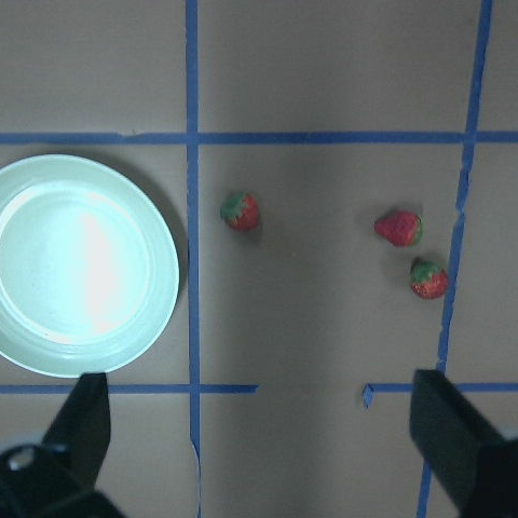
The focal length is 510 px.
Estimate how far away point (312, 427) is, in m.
0.506
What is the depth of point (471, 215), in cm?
44.8
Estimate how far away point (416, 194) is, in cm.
44.2
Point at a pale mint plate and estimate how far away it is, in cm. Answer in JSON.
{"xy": [64, 259], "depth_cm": 45.1}
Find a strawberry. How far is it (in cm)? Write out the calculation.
Position in the image: (399, 227)
Endpoints: (375, 228), (421, 228)
Span in pixels = 421 - 375 = 46 px
Actual span ≈ 3.8 cm
Distance from the camera = focal length × actual span / span in pixels = 510 × 3.8 / 46 = 42.1 cm
